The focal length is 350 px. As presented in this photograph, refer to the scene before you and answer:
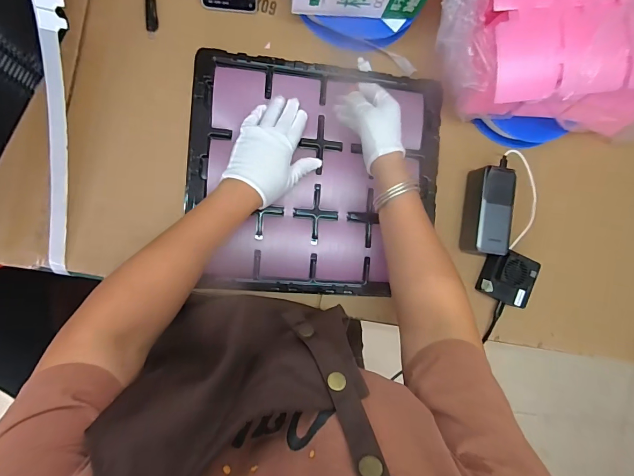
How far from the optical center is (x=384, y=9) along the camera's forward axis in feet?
1.582

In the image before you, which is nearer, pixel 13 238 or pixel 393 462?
pixel 393 462

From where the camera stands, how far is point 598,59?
1.345ft

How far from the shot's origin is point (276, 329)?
1.232ft

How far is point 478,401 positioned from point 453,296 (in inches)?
4.65

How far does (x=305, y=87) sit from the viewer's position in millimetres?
525

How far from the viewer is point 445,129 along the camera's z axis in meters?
0.555

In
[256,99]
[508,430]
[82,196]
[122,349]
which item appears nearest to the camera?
[508,430]

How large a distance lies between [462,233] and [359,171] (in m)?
0.191

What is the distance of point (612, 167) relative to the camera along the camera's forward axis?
624mm

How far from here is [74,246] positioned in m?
0.465

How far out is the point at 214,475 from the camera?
0.255 metres

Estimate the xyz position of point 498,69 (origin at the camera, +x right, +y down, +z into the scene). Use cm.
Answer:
(21.7, -20.1, 42.1)

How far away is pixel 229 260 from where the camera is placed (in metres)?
0.500

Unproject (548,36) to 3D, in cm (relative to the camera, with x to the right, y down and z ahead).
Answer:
(27.4, -23.8, 41.6)

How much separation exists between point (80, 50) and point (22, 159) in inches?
6.52

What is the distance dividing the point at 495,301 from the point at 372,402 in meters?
0.345

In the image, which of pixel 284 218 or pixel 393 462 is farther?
pixel 284 218

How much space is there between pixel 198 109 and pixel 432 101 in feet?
1.166

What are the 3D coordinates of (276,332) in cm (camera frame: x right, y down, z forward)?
(-4.2, 9.9, 37.0)

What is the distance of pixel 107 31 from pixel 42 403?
46.8 cm

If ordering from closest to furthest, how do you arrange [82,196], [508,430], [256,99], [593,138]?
[508,430] < [82,196] < [256,99] < [593,138]

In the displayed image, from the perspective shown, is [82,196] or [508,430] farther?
[82,196]
